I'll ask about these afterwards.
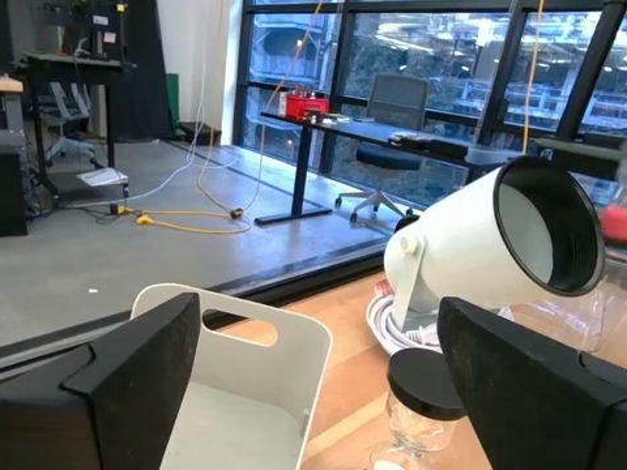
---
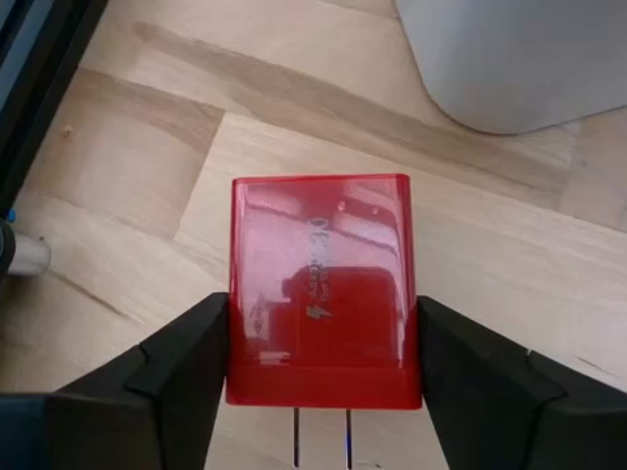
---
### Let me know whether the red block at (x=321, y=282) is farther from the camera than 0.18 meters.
No

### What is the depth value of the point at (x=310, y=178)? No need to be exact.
0.1 meters

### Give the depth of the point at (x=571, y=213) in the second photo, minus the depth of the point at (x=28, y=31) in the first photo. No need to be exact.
-2.6 meters

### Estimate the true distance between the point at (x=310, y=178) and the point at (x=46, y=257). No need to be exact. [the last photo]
0.1 meters

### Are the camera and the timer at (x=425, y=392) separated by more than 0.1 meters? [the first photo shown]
Yes

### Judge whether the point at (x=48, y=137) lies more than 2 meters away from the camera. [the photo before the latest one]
Yes

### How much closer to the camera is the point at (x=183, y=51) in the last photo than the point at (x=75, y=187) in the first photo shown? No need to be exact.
3.0 meters

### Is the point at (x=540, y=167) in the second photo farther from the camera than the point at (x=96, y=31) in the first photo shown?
No

